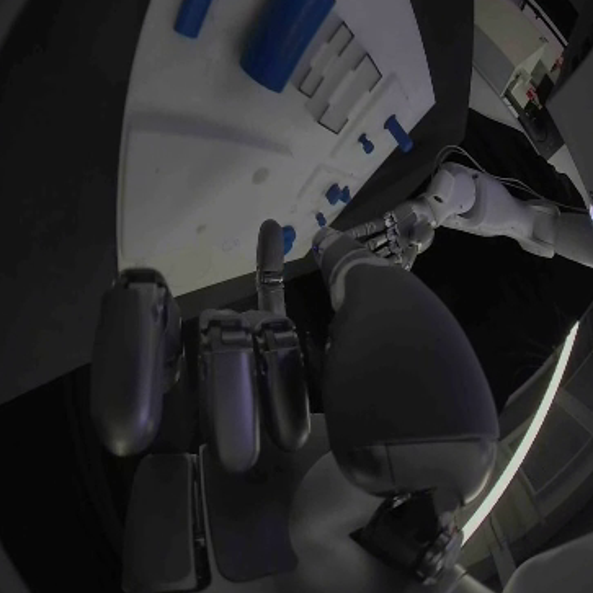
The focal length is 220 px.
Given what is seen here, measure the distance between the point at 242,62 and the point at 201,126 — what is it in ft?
0.161

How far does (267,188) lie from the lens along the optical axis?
22.1cm

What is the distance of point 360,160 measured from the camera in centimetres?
30.1

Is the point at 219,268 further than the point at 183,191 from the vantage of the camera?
Yes

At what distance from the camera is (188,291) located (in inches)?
12.01

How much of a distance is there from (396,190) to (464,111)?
0.833 feet

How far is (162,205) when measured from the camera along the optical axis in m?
0.148

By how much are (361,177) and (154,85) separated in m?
0.335

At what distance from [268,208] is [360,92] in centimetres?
14.8

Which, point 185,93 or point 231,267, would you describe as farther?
point 231,267

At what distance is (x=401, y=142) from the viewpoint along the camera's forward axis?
9.40 inches

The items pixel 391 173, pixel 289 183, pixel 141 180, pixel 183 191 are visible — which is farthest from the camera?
pixel 391 173

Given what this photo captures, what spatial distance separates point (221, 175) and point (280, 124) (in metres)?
0.065

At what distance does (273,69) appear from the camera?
4.00 inches

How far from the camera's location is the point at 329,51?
0.123 m

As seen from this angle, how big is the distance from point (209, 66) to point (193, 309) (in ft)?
1.072

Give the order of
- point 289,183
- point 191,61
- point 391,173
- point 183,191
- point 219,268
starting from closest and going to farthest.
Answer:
point 191,61 → point 183,191 → point 289,183 → point 219,268 → point 391,173

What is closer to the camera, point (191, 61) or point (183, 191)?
point (191, 61)

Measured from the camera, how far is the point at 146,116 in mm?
101

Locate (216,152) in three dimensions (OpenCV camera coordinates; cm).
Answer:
(-6.2, -8.6, 14.7)

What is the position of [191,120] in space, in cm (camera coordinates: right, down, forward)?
(-7.4, -9.7, 12.4)

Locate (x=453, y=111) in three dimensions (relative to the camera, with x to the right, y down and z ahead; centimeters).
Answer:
(33.1, -31.8, 32.9)

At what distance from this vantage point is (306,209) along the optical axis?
33.2 cm
